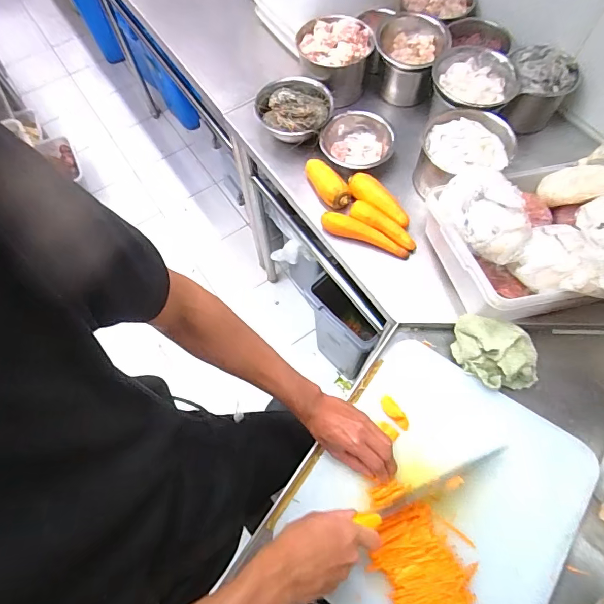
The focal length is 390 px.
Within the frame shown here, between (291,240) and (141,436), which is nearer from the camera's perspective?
(141,436)

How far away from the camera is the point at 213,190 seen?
2.04 m

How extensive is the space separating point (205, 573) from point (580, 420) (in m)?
0.62

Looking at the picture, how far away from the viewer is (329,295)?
1503 millimetres

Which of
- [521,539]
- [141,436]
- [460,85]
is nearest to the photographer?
[141,436]

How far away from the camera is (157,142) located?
2.25 metres

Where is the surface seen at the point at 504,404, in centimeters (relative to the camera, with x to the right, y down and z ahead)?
(33.0, 16.7, 63.9)

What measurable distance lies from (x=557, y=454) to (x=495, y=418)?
3.71 inches

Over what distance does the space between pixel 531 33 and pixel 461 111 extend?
1.388 feet

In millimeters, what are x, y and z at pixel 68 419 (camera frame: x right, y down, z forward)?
(-167, 84, 281)

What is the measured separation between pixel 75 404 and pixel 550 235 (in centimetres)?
67.9

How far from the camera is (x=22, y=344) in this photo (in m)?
0.24

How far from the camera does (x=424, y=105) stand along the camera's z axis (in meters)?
0.95

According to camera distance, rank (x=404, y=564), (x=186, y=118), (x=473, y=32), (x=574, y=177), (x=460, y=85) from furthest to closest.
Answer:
(x=186, y=118) > (x=473, y=32) > (x=460, y=85) > (x=574, y=177) > (x=404, y=564)

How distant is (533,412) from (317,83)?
0.81 metres

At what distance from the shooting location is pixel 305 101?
898 millimetres

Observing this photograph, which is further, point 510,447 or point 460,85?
point 460,85

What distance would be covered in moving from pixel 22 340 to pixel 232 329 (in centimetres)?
24.1

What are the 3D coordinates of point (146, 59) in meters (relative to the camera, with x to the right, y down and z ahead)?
(-0.778, -1.216, 1.971)

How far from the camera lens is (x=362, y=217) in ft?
2.58

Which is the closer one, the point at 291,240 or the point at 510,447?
the point at 510,447

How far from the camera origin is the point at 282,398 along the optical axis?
55.0cm

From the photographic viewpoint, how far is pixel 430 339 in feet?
2.38
